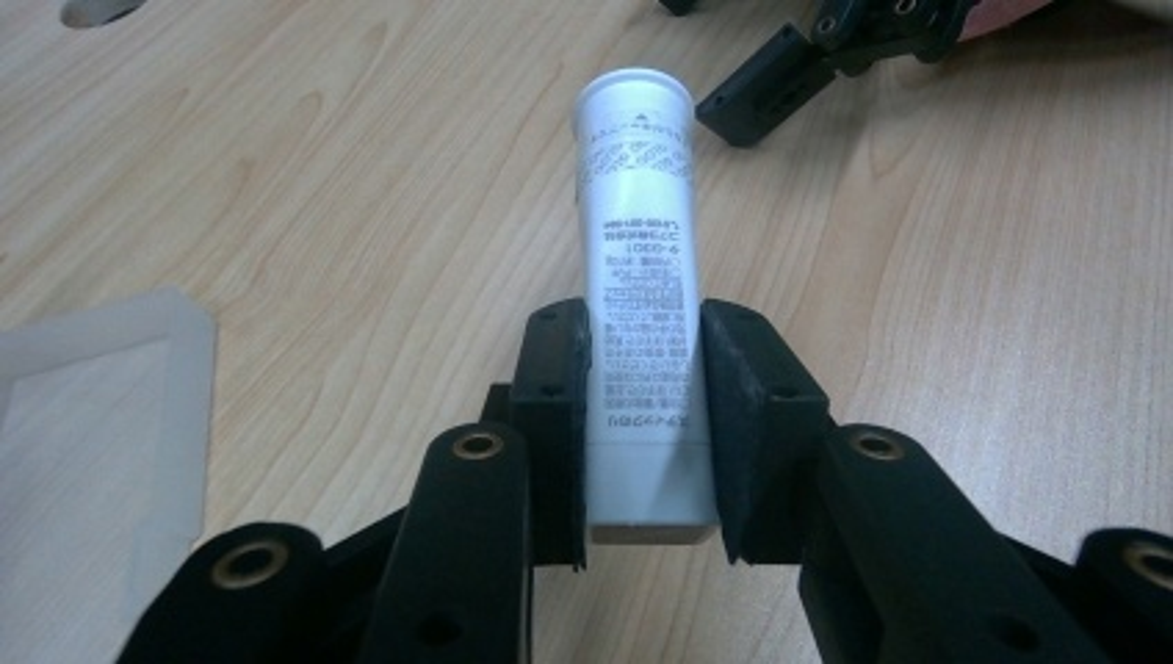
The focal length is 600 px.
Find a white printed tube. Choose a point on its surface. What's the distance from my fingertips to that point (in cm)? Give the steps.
Where the fingertips would meet: pixel (637, 372), depth: about 11.4 cm
White printed tube: pixel (648, 463), depth: about 9.0 cm
Ahead = object depth - fingertip depth = 9.0 - 11.4 = -2.4 cm
Right of the fingertips: about 0.0 cm
Down from the fingertips: about 1.2 cm
Total distance = sqrt(ahead^2 + right^2 + down^2) = sqrt((-2.4)^2 + 0.0^2 + 1.2^2) = 2.7 cm
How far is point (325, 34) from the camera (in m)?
0.274
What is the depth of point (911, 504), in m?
0.063
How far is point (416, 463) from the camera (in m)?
0.165
